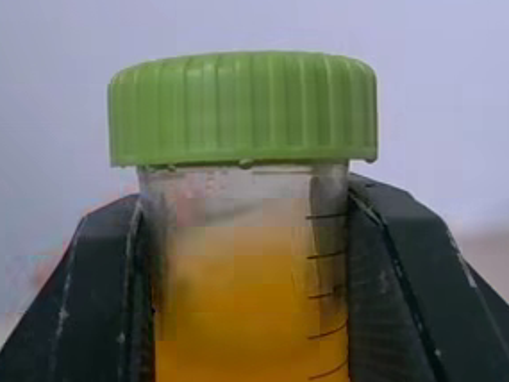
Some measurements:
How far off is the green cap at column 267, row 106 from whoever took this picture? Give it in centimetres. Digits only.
7.7
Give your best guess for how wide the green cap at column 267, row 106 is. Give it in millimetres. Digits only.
12
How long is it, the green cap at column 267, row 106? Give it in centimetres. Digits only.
3.2
